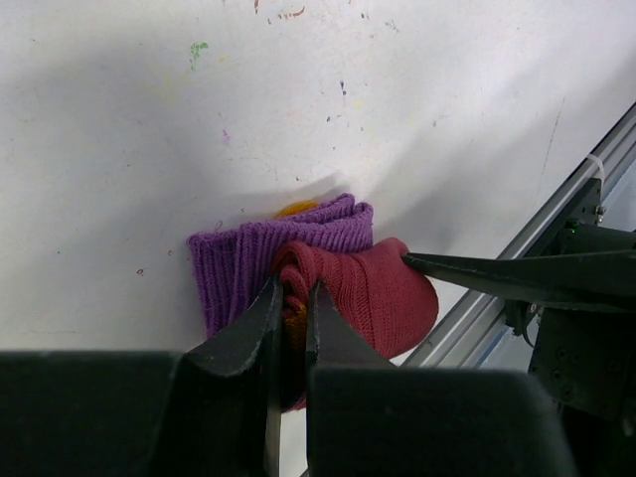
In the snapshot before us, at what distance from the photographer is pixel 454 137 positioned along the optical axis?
0.242m

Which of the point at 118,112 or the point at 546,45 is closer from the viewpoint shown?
the point at 118,112

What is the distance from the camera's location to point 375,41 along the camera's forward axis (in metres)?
0.183

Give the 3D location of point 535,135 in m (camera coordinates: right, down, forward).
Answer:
(0.179, -0.086, 0.315)

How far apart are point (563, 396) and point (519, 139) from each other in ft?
0.672

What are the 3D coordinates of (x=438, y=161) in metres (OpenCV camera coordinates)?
(0.075, -0.049, 0.237)

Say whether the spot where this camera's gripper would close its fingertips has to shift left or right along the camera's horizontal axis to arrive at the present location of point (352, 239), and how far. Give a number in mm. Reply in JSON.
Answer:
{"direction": "right", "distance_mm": 21}

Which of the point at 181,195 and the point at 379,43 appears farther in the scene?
the point at 379,43

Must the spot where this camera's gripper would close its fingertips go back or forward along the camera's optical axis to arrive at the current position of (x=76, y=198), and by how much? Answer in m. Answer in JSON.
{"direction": "back", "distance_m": 0.030}

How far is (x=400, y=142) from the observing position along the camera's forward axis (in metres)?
0.211

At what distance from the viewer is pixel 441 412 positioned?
0.098ft

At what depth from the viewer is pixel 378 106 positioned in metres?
0.194

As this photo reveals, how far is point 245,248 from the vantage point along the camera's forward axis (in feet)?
0.471

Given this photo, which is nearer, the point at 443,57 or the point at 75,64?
the point at 75,64

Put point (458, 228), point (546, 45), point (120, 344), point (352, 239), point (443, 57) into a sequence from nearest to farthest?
point (120, 344) < point (352, 239) < point (443, 57) < point (458, 228) < point (546, 45)

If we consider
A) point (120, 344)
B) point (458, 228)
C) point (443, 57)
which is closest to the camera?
point (120, 344)

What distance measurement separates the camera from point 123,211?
0.129 m

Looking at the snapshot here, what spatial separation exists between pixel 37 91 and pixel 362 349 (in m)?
0.112

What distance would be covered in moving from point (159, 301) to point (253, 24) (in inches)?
4.29

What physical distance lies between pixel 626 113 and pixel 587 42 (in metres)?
0.201

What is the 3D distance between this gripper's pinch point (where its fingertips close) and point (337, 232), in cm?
3.0

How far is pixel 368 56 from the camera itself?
0.598 feet

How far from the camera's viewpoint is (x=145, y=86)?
0.410 ft

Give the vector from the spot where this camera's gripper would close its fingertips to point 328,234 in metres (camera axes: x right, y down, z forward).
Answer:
(0.011, -0.021, 0.012)

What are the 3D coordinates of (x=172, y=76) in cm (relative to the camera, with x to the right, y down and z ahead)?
(-4.8, -5.5, 12.9)

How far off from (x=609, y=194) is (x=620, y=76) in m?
0.135

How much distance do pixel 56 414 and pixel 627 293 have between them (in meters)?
0.155
